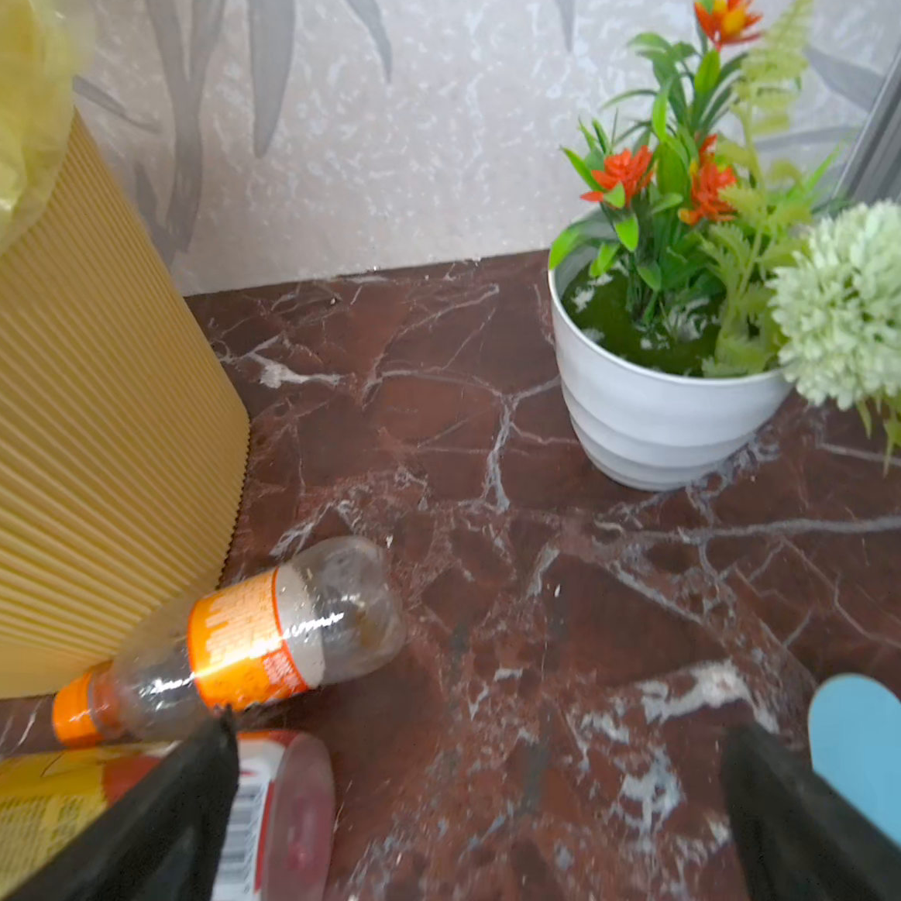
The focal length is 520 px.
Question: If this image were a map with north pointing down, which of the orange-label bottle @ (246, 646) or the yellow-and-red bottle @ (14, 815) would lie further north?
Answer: the yellow-and-red bottle

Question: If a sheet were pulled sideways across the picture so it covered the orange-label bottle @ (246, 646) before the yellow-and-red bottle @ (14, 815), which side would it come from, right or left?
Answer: right

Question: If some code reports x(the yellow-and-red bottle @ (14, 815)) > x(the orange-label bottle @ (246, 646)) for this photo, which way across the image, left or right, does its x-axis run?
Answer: left

